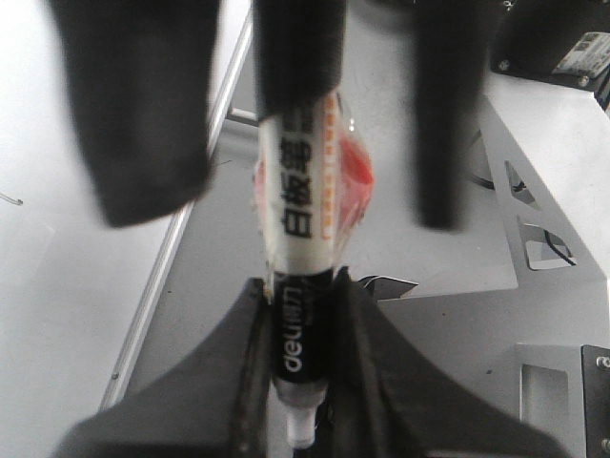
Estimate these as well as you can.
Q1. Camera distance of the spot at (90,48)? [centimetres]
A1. About 6.6 cm.

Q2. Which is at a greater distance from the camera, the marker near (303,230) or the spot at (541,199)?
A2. The spot at (541,199) is the farther one.

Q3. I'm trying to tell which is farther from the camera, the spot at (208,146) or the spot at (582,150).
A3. Farther: the spot at (582,150)

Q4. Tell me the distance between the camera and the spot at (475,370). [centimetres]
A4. Close to 58.1 cm.

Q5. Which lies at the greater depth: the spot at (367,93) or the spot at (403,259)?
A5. The spot at (367,93), I'd say.

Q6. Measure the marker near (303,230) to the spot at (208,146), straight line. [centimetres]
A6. That's roughly 4.0 cm.

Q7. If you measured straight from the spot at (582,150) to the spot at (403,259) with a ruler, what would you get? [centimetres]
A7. Just about 76.4 cm.

